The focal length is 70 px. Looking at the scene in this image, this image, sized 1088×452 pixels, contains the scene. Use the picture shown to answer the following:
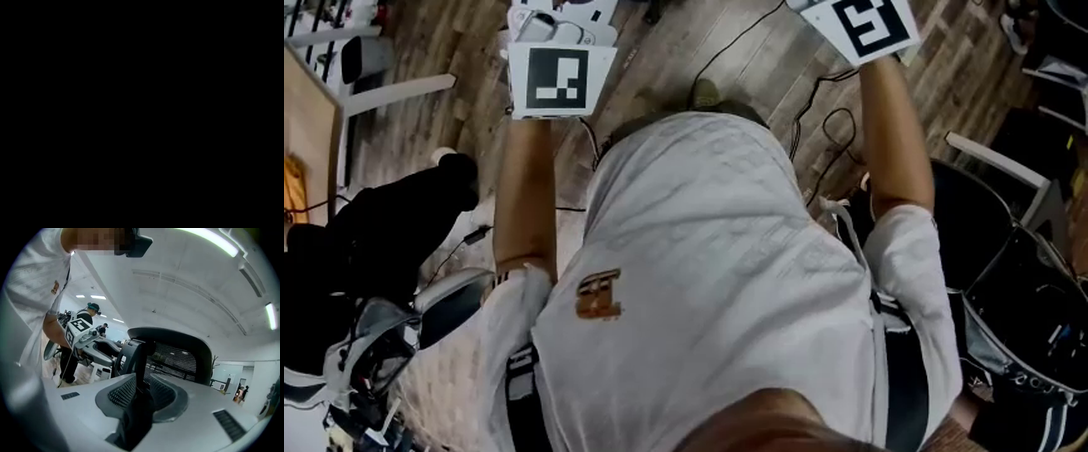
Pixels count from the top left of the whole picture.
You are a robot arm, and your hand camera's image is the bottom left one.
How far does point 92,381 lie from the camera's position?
130.1 cm
